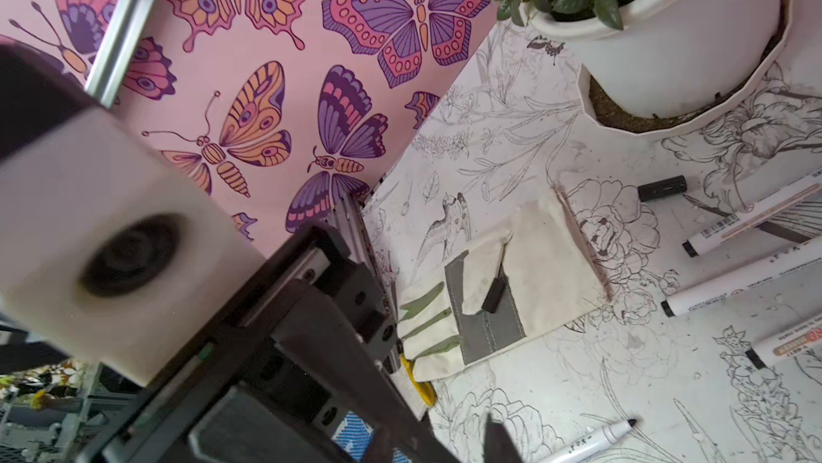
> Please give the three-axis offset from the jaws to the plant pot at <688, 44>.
180 mm right, 82 mm up and 223 mm forward to reach the plant pot at <688, 44>.
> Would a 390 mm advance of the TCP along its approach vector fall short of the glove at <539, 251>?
No.
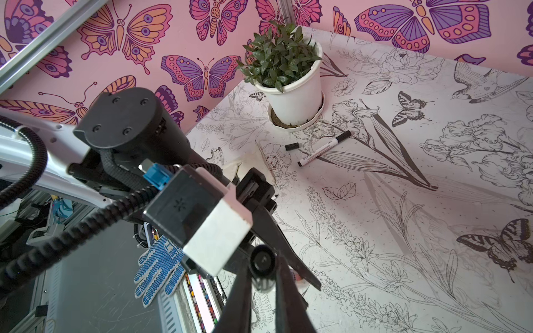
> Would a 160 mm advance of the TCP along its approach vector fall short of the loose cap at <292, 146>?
Yes.
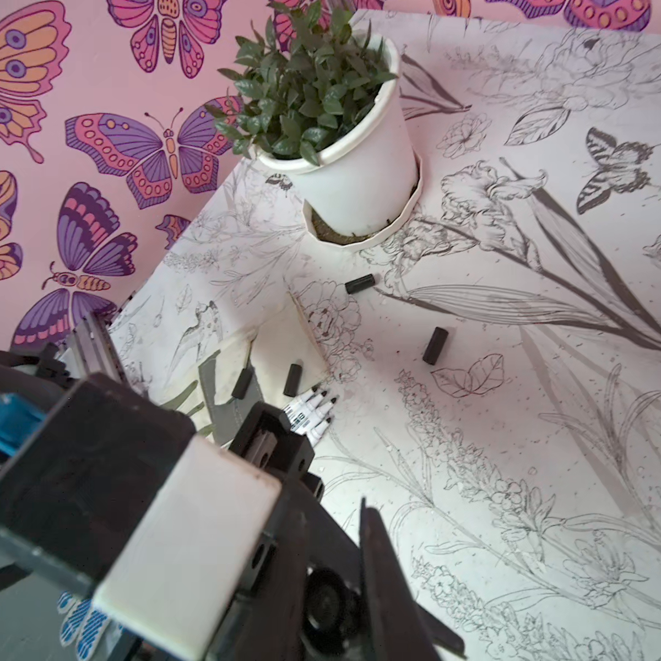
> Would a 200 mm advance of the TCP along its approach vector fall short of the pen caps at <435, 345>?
Yes.
